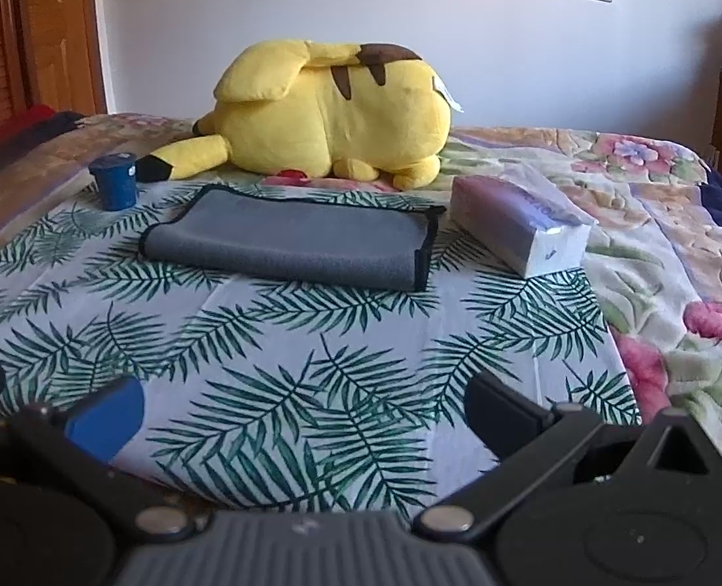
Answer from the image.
Input: What is the distance between the camera and the spot at pixel 688,219, in mm? Roughly is fine. Return JSON.
Output: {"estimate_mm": 690}
Input: Is the spot at pixel 399,51 nearer the camera than the spot at pixel 220,482, or is it the reverse? Return JSON.
Output: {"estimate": "spot at pixel 220,482"}
Input: Quick one: depth of the spot at pixel 132,24, in mm? Roughly is fine. Return JSON.
Output: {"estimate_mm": 1651}
Input: How far is the spot at pixel 503,138 from me, looking through this camera, in mm? Roughly is fine. Return JSON.
Output: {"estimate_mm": 932}
